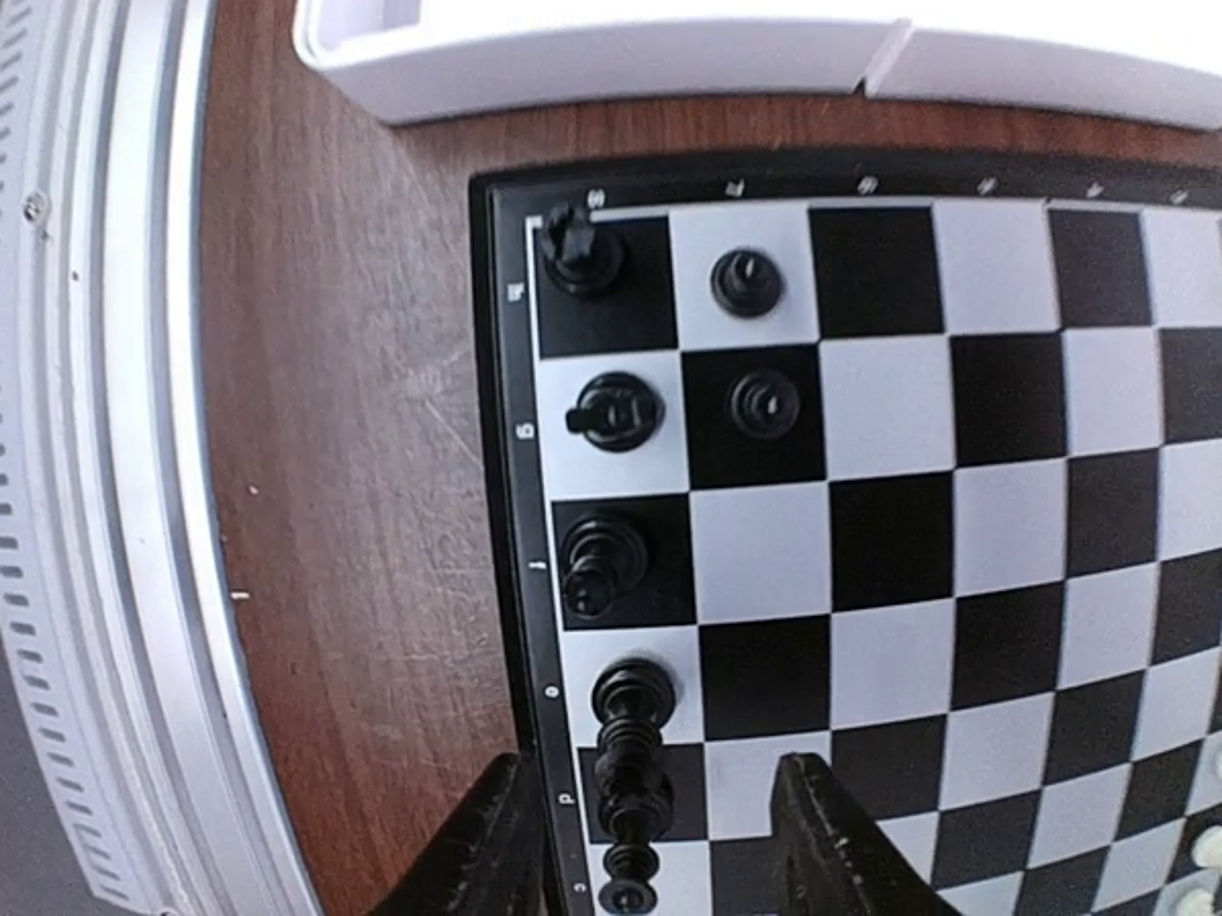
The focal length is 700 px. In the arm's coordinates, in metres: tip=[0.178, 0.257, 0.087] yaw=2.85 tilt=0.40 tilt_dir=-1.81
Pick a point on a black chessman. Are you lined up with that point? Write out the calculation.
Black chessman: pixel (632, 696)
Going straight down, the gripper lands at: (662, 649)
Gap right in the picture: about -0.007 m
Gap up in the picture: about -0.008 m
Picture right, in the arm's axes = (cos(yaw), sin(yaw)) = (cos(2.85), sin(2.85)) = (-0.958, 0.287)
Picture up, in the arm's axes = (-sin(yaw), cos(yaw)) = (-0.287, -0.958)
Move = gap right * picture right + gap up * picture up = -0.007 * (-0.958, 0.287) + (-0.008) * (-0.287, -0.958) = (0.009, 0.006) m
Target = tip + move = (0.178, 0.257) + (0.009, 0.006) = (0.187, 0.263) m
Distance to move = sqrt(0.009^2 + 0.006^2) = 0.011 m
Lined up (within 0.02 m)? 0.011 < 0.02, so yes
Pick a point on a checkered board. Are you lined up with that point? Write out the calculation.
Checkered board: pixel (969, 589)
Going straight down, the gripper lands at: (662, 649)
Gap right in the picture: about 0.075 m
Gap up in the picture: about 0.011 m
Picture right, in the arm's axes = (cos(yaw), sin(yaw)) = (cos(2.85), sin(2.85)) = (-0.958, 0.287)
Picture up, in the arm's axes = (-sin(yaw), cos(yaw)) = (-0.287, -0.958)
Move = gap right * picture right + gap up * picture up = 0.075 * (-0.958, 0.287) + 0.011 * (-0.287, -0.958) = (-0.075, 0.011) m
Target = tip + move = (0.178, 0.257) + (-0.075, 0.011) = (0.103, 0.268) m
Distance to move = sqrt((-0.075)^2 + 0.011^2) = 0.076 m
Lined up (within 0.02 m)? 0.076 >= 0.02, so no
